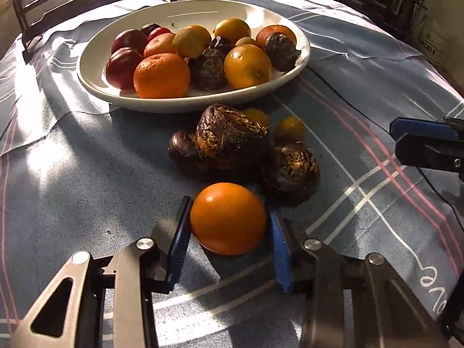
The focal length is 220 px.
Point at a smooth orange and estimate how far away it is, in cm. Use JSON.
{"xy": [247, 64], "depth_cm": 14.9}
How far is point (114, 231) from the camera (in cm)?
11.6
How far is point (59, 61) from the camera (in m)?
0.227
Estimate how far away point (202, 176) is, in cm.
13.2
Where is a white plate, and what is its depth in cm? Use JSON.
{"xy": [177, 14], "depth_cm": 28.2}
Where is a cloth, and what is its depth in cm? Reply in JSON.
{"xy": [55, 172], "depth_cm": 13.5}
